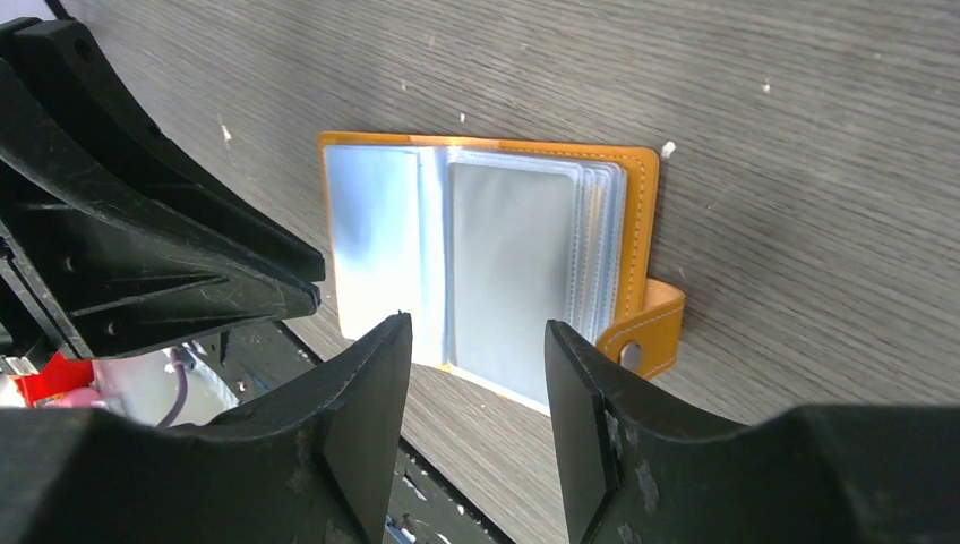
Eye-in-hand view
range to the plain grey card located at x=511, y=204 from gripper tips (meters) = 0.049
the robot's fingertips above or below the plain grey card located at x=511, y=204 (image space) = below
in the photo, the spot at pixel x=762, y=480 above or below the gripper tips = below
